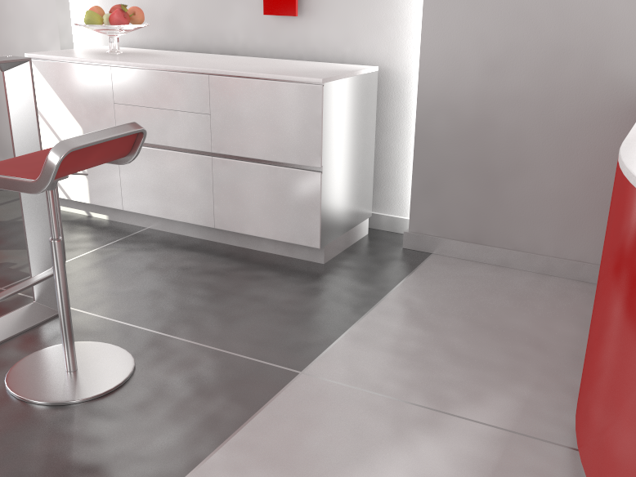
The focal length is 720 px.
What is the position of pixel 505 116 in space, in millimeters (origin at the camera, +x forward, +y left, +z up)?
(3307, -855, 556)

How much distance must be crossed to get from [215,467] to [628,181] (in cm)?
131

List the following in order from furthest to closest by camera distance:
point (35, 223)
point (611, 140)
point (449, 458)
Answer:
point (611, 140) → point (35, 223) → point (449, 458)

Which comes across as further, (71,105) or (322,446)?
(71,105)

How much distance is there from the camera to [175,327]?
2.82 meters

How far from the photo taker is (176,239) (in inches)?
149

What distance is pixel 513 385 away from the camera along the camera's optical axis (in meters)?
2.45

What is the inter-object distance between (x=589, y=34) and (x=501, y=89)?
429mm

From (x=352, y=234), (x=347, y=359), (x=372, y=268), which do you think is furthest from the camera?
(x=352, y=234)

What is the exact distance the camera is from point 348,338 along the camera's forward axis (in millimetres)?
2760

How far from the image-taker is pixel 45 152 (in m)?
2.36

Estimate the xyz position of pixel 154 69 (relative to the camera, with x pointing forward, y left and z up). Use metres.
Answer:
(3.59, 0.80, 0.83)

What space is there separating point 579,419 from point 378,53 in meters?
2.30

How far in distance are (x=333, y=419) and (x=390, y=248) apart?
1.59m

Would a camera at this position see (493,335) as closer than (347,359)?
No

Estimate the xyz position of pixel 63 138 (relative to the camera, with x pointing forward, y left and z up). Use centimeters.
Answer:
(400, 139, 55)

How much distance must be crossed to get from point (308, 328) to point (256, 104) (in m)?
1.13

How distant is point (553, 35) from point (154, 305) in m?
2.04

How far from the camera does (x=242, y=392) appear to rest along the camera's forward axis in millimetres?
2385

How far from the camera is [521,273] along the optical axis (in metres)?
3.42

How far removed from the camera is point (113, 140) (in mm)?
2198

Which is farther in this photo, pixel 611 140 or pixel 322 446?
pixel 611 140

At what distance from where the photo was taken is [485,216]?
3.49 metres
